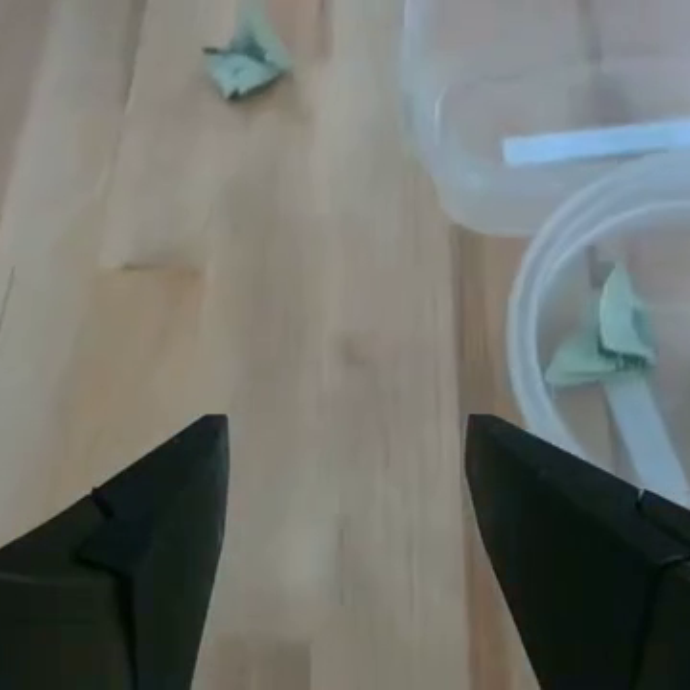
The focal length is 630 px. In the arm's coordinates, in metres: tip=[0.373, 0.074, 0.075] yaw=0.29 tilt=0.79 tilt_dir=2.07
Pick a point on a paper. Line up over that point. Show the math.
Paper: at (250, 64)
Where the gripper would land: (397, 517)
Offset right in the image: about -0.048 m
Offset up in the image: about 0.176 m
Image right, in the arm's axes = (cos(yaw), sin(yaw)) = (cos(0.29), sin(0.29)) = (0.958, 0.286)
Image up, in the arm's axes = (-sin(yaw), cos(yaw)) = (-0.286, 0.958)
Move = offset right * image right + offset up * image up = -0.048 * (0.958, 0.286) + 0.176 * (-0.286, 0.958) = (-0.096, 0.155) m
New position = tip + move = (0.373, 0.074) + (-0.096, 0.155) = (0.277, 0.229) m
Distance to move = sqrt((-0.096)^2 + 0.155^2) = 0.182 m
Lined up to begin with (within 0.02 m)? 0.182 >= 0.02, so no
